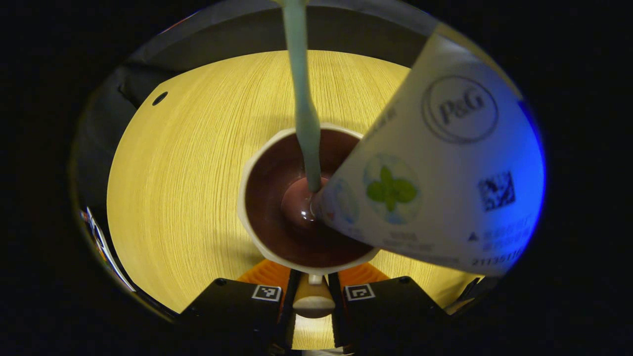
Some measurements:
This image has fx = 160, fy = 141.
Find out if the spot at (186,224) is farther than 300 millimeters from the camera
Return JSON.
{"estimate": false}
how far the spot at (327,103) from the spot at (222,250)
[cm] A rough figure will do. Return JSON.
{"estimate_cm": 32}
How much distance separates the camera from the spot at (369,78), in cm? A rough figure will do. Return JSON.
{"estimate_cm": 28}
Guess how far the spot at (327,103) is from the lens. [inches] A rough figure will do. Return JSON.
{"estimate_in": 10}
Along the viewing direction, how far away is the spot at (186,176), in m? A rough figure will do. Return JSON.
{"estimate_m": 0.20}
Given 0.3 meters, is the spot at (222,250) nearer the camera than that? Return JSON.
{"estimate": true}
